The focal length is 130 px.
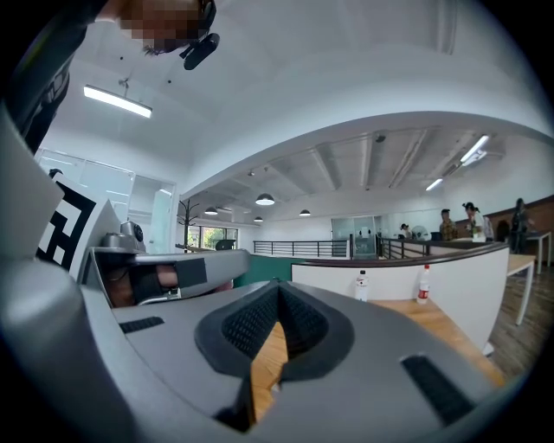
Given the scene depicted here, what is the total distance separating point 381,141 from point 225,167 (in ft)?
8.98

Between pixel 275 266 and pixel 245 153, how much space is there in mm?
1375

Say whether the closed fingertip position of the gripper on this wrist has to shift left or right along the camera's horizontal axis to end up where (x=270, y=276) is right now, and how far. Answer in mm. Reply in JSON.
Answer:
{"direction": "left", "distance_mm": 58}

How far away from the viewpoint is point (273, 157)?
1.50 m

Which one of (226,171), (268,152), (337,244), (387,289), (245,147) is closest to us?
(387,289)

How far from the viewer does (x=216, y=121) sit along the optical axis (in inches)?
87.04

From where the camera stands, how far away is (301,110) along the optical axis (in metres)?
1.17

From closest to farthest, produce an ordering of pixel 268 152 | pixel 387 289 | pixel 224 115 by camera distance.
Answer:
1. pixel 387 289
2. pixel 268 152
3. pixel 224 115

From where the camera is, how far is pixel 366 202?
217.53 inches

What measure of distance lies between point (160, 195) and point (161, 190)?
5.36 inches

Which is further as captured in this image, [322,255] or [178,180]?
[322,255]

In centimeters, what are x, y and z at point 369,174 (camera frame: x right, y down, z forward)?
(360.2, -178.2, 436.6)

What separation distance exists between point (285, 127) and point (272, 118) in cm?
32.0

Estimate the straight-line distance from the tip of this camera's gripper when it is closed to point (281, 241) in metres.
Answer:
7.36

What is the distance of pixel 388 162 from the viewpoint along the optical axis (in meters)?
3.42

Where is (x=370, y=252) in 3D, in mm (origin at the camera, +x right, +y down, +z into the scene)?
(4583, 1621, 5582)

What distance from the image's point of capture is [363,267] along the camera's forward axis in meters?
0.72

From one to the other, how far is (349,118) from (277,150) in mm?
787

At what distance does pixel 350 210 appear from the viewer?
232.83 inches

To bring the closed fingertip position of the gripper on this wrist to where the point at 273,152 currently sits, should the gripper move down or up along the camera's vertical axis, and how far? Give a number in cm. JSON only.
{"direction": "up", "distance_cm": 82.0}

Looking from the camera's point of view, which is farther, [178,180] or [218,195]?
[218,195]

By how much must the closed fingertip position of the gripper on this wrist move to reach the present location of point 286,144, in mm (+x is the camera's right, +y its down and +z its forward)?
(97, -840, 1155)

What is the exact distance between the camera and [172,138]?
2386mm

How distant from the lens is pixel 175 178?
248.3 centimetres

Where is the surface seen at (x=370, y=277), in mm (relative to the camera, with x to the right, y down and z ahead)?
(592, 367, 685)

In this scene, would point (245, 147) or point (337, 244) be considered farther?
point (337, 244)

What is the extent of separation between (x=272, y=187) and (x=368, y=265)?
539.2 cm
